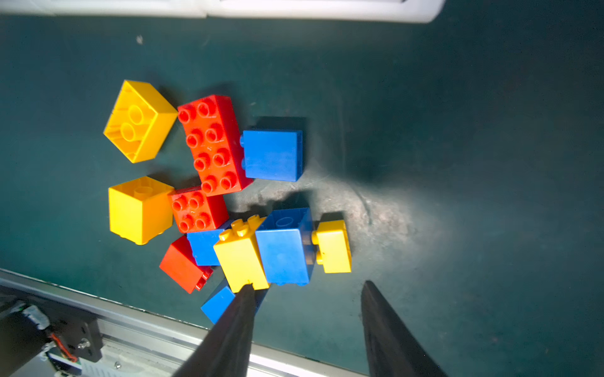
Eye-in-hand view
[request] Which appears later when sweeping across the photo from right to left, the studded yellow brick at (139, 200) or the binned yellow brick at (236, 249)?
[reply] the studded yellow brick
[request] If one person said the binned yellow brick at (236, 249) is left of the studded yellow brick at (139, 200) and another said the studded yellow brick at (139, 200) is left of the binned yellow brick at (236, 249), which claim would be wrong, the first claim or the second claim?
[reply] the first claim
